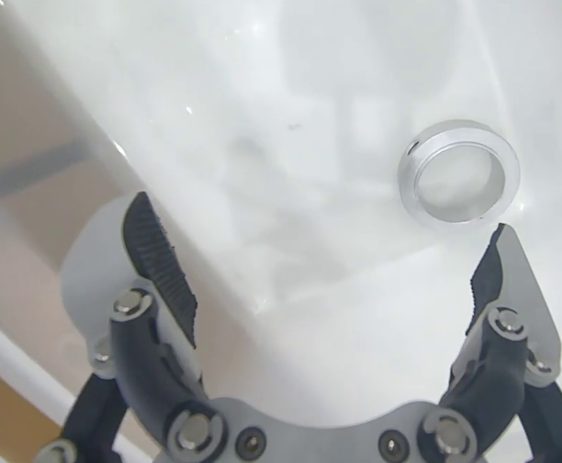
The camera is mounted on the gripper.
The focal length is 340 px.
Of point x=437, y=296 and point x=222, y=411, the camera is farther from point x=437, y=296.
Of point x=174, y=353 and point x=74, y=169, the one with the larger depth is point x=74, y=169.
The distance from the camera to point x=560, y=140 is thirteen centimetres.
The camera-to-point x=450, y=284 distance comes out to eighteen centimetres.
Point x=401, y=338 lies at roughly twenty centimetres from the camera.
